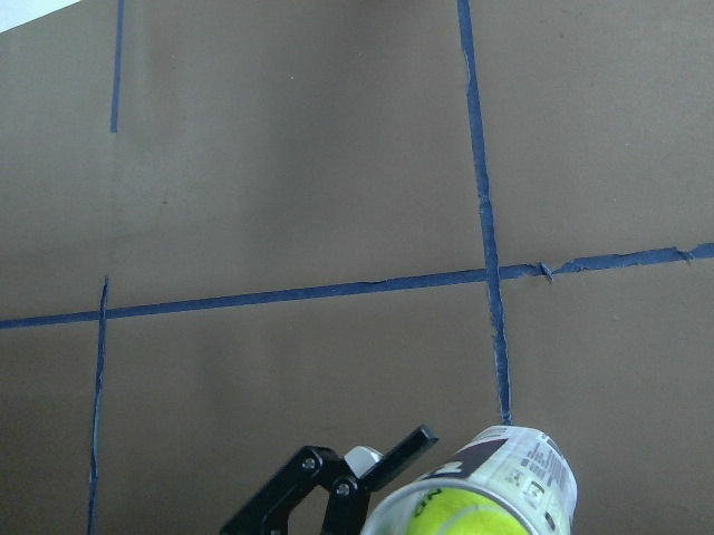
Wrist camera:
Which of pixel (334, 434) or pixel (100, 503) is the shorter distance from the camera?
pixel (334, 434)

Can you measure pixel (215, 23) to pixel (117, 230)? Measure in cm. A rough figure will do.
approximately 25 centimetres

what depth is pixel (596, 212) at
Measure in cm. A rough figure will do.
approximately 38 centimetres

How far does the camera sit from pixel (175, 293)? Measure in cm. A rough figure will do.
approximately 51 centimetres

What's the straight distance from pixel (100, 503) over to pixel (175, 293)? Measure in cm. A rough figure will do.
approximately 22 centimetres

